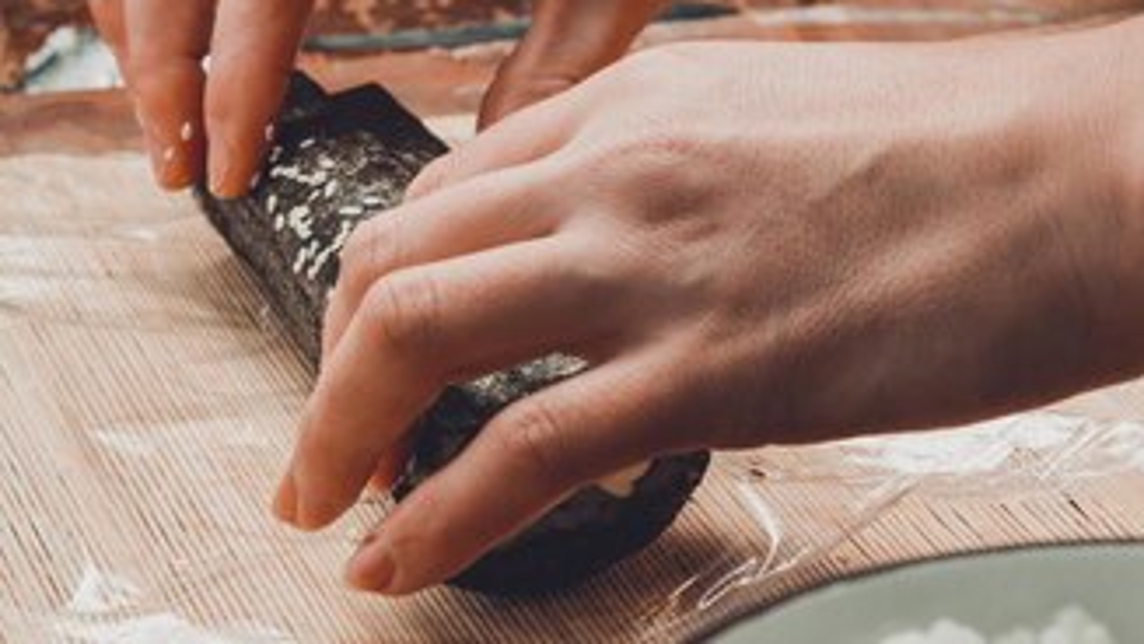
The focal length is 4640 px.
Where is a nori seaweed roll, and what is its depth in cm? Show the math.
Pixel: (299, 285)
Endpoints: (278, 120), (610, 565)
Size in the image = √((610 - 278)² + (565 - 120)²) = 555 px
True size ≈ 11.5 cm
Distance = focal length · true size / size in the image = 4640 · 11.5 / 555 = 96.1 cm
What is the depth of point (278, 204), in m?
0.971
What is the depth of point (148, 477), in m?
0.945
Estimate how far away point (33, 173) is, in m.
1.089
